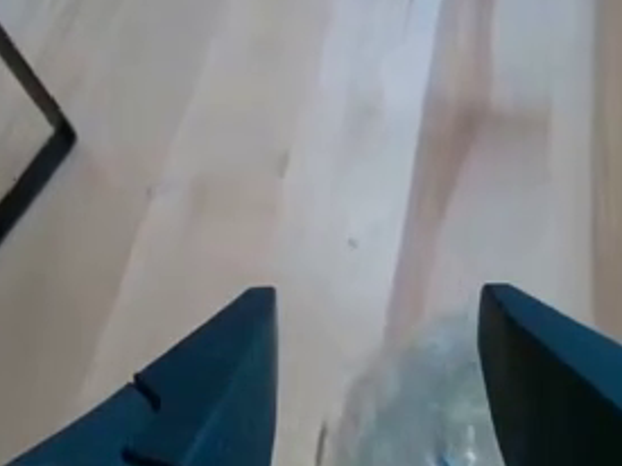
Operator: What depth would a depth sensor at the camera report for the vase @ (430, 449)?
Robot: 20.4 cm
Operator: How distant is the spot at (179, 417) from the vase @ (430, 449)?
Robot: 15.0 cm
Operator: distance from the spot at (611, 39) to the spot at (455, 123)?
Robot: 6.8 cm
